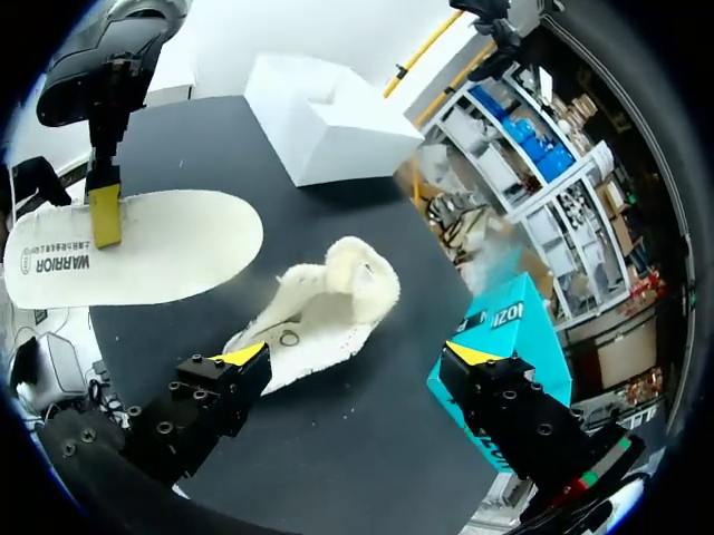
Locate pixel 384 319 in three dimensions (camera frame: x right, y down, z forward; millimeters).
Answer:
(43, 89, 376)

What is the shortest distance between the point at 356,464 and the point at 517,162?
2285mm

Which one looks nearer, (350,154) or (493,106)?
(350,154)

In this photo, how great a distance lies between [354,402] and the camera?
0.285 metres

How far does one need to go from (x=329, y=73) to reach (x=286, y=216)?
20.62 inches

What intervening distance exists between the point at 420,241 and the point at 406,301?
0.552ft

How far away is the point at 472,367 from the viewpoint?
81 mm

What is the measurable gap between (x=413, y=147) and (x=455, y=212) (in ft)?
4.266

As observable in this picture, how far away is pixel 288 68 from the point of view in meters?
0.449

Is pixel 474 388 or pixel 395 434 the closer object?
pixel 474 388

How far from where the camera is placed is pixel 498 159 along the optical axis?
5.295 feet

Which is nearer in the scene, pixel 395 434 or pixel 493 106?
pixel 395 434

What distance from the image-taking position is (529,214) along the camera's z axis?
159.6 cm

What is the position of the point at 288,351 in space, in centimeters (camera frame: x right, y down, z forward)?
(-8.2, 10.1, 25.5)

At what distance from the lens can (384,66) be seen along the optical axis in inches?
50.69

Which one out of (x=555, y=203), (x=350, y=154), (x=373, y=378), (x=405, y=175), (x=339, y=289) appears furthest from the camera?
(x=405, y=175)

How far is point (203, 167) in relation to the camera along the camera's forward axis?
1.054 feet

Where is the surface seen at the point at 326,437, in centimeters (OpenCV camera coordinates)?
(-4.1, 22.3, 24.3)

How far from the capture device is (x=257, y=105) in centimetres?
42.6

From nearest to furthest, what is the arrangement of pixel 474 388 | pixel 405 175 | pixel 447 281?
pixel 474 388
pixel 447 281
pixel 405 175

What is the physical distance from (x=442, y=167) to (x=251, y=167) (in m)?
2.202

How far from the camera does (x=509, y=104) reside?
1.476m

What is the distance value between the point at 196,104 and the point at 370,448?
2.537ft
